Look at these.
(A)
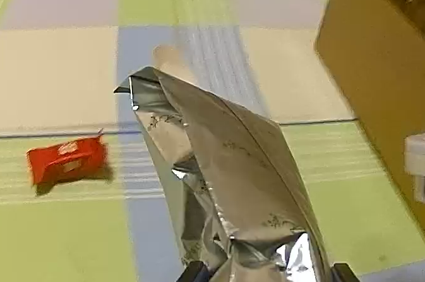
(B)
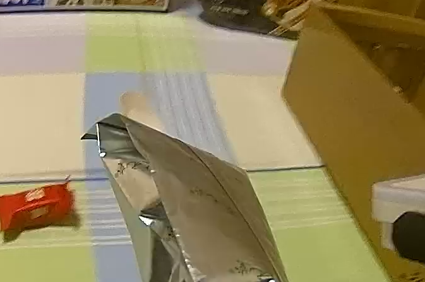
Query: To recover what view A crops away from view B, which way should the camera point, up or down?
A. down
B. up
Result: B
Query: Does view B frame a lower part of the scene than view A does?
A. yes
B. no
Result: B
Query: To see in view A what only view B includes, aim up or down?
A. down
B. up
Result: B
